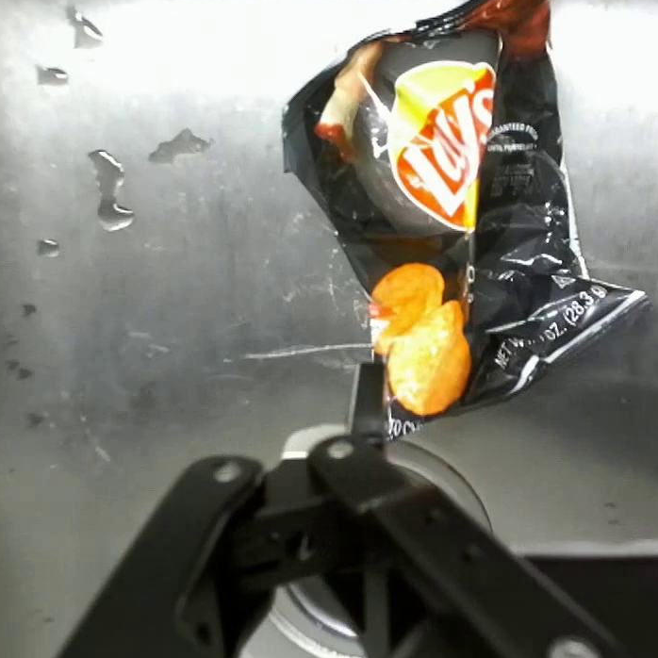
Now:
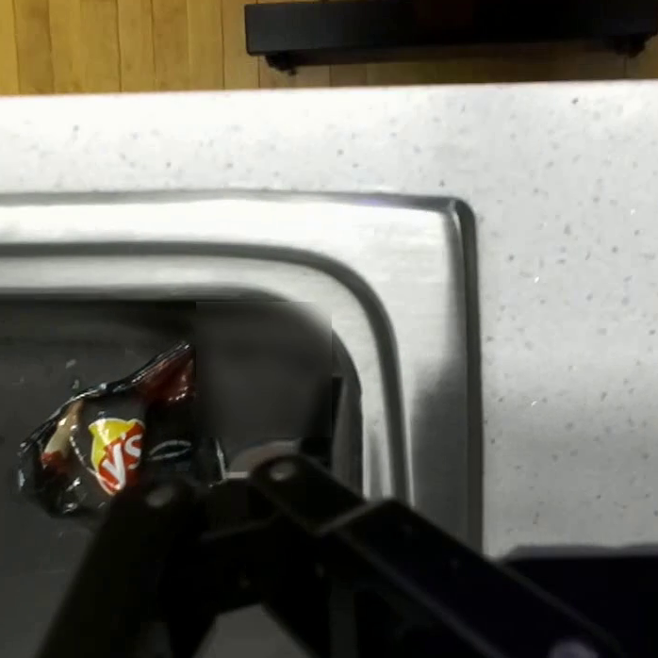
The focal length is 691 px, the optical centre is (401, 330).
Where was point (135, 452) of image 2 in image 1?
[487, 121]
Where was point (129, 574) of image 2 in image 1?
on the gripper
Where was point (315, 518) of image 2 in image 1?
on the gripper
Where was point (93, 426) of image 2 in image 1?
[406, 79]
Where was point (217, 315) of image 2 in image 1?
out of view
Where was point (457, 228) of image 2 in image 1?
out of view
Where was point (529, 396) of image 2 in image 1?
out of view
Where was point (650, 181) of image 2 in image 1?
out of view
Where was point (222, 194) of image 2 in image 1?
out of view
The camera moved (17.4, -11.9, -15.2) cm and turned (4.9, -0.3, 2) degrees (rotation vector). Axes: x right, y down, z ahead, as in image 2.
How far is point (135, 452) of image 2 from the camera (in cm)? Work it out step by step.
Match in image 1: (487, 121)
Lens distortion: small
Corrected for the turn = (487, 121) rotated by (-4.9, 0.3, -2) degrees = (483, 181)
Parallax in x = 483 − 135 = 348 px
Pixels from centre = 483 − 401 = 82 px
Depth = (focal length × move right − pixels from centre × move ahead) / parallax = (691 × 17.4 − 82 × (-15.2)) / 348 = (12023.4 − (-1246.4)) / 348 = 13269.8 / 348 = 38.1 cm
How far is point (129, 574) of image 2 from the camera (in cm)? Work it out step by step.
Match in image 1: it moves with the camera, so can't triangulate
Depth ≈ 9.2 cm
